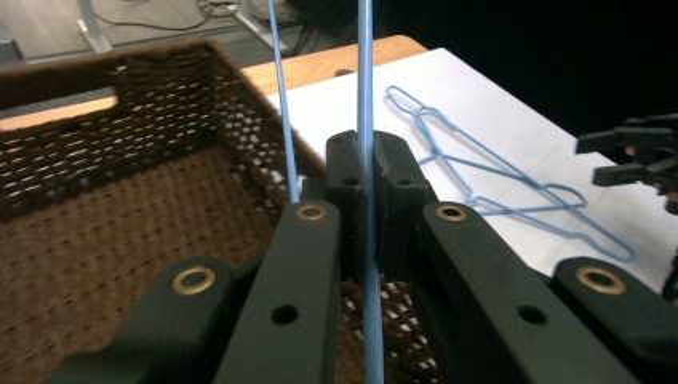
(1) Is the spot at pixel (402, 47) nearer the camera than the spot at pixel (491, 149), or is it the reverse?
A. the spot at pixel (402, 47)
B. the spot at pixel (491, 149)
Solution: B
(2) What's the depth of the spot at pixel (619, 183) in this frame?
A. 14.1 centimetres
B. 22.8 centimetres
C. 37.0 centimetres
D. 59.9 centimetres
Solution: C
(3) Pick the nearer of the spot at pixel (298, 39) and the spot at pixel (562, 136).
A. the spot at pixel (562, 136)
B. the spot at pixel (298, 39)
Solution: A
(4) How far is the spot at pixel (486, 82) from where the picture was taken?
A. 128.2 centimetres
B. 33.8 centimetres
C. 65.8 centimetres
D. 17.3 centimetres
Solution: C
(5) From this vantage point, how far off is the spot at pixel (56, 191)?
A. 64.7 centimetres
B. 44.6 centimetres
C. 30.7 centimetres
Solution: C
